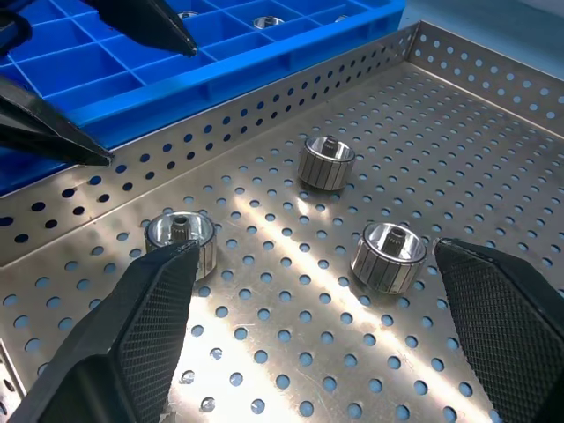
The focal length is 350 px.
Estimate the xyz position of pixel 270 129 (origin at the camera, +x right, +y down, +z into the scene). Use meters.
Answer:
(-0.005, -0.070, 0.298)

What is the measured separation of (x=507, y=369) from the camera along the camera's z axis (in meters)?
0.070

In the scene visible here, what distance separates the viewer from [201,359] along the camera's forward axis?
6.91 inches

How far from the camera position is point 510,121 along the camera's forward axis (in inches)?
13.35

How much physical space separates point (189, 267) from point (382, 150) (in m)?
0.242

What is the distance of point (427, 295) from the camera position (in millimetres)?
209

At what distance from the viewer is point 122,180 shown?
22.1 cm

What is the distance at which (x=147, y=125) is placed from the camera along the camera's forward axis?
225 mm

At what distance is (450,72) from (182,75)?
0.951 ft

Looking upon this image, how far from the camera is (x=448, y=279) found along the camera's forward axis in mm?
94

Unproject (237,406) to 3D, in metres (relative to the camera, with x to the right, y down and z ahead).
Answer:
(-0.019, 0.092, 0.163)

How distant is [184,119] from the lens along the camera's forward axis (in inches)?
8.99

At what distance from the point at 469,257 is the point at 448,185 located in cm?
21.1

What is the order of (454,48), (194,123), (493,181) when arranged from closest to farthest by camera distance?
(194,123), (493,181), (454,48)

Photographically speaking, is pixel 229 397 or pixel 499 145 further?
pixel 499 145

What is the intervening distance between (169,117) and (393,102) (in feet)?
0.725

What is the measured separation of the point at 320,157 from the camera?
0.237 m

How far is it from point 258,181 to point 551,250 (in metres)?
0.212

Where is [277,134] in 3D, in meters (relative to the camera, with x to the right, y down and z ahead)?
(0.000, -0.065, 0.296)

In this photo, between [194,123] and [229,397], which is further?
[194,123]

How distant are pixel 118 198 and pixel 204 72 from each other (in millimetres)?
104

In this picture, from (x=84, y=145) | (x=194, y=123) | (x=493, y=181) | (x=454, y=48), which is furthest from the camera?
(x=454, y=48)

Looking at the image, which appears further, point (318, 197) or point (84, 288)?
point (318, 197)
